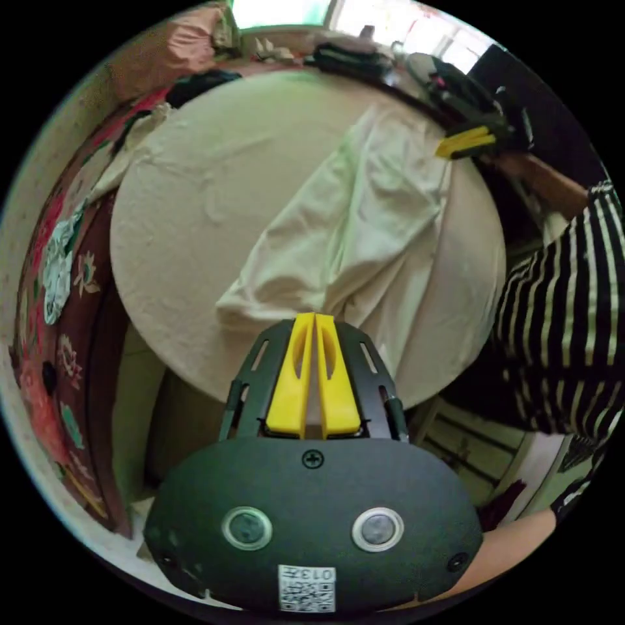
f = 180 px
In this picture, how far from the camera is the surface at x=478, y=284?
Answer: around 11.3 in
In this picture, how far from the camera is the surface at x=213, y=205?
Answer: around 8.5 in
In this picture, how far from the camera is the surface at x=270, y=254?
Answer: around 8.8 in
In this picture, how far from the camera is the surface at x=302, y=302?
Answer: around 8.9 in
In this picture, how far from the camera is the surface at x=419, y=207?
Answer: around 9.9 in
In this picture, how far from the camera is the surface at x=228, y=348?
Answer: around 8.4 in
